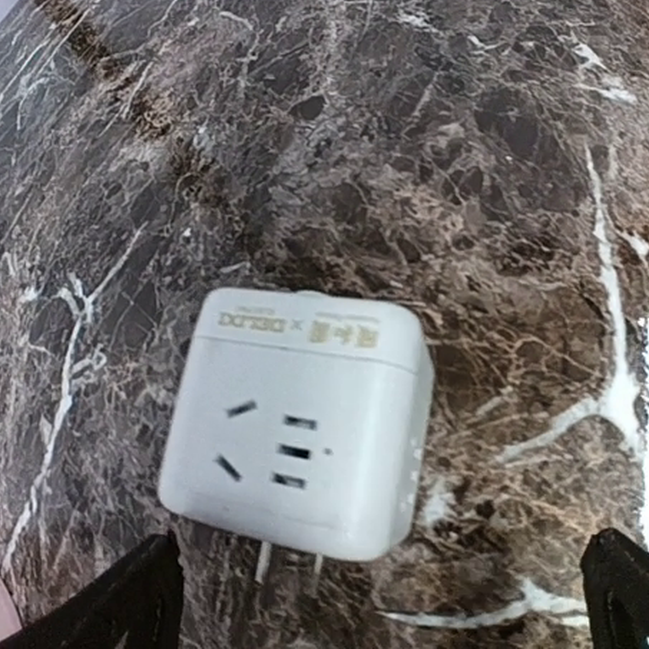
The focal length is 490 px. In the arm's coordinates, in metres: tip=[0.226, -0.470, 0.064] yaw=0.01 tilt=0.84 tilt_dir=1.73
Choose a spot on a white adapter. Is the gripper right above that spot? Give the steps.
White adapter: pixel (295, 441)
Going straight down, the gripper lands at: (417, 547)
Offset right in the image ≈ -0.019 m
Offset up in the image ≈ 0.026 m
Image right, in the arm's axes = (cos(yaw), sin(yaw)) = (cos(0.01), sin(0.01)) = (1.000, 0.010)
Image up, in the arm's axes = (-sin(yaw), cos(yaw)) = (-0.010, 1.000)
Move = offset right × image right + offset up × image up = -0.019 × (1.000, 0.010) + 0.026 × (-0.010, 1.000) = (-0.019, 0.026) m
Goal = tip + move = (0.226, -0.470) + (-0.019, 0.026) = (0.207, -0.444) m
Distance to move = √((-0.019)² + 0.026²) = 0.032 m
Lined up (within 0.02 m)? 0.032 ≥ 0.02, so no
